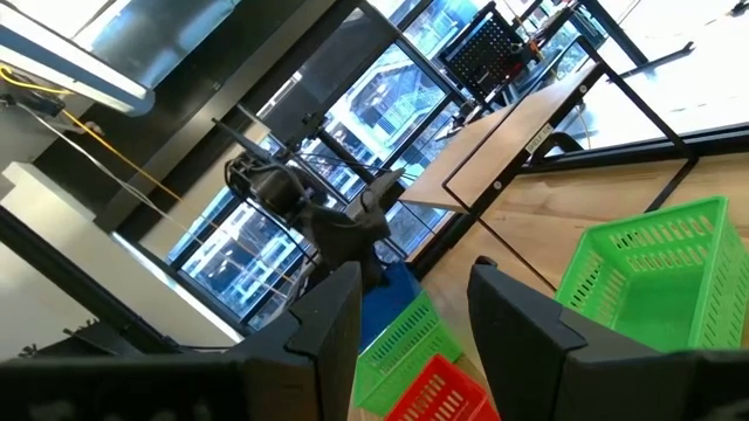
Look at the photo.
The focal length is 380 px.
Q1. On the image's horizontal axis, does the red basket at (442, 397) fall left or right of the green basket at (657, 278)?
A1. Left

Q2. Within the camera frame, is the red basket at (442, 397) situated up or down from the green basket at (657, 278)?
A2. Down

